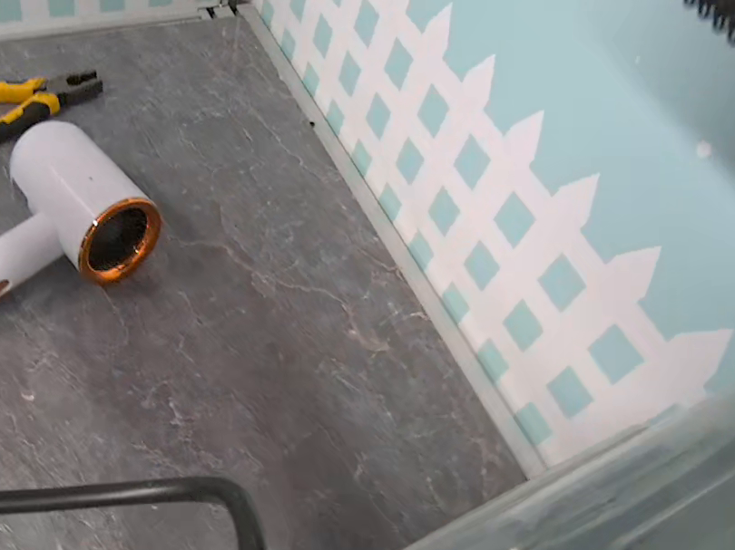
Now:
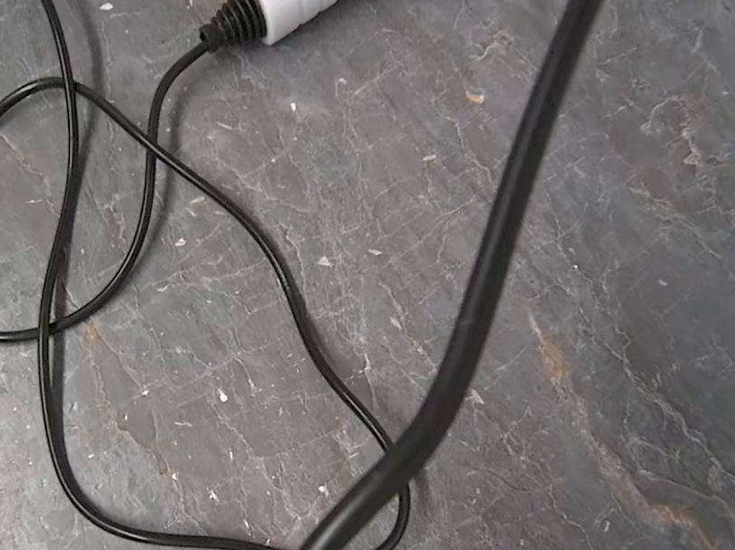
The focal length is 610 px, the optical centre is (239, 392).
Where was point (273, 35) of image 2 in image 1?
out of view
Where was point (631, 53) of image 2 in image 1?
[136, 356]
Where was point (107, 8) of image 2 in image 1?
out of view
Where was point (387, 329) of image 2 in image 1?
out of view
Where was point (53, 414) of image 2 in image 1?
out of view
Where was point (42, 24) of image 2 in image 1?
out of view
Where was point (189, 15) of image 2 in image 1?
out of view
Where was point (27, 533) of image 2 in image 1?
out of view
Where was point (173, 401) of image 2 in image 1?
out of view
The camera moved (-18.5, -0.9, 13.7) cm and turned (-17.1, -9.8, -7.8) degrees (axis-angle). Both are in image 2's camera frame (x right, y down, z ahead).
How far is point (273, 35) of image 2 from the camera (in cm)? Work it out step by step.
Match in image 1: out of view, so can't triangulate
Depth ≈ 29.1 cm
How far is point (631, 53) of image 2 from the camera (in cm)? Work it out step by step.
Match in image 1: (136, 356)
Lens distortion: small, but non-square pixels can throw off triangulation
Depth ≈ 30.7 cm
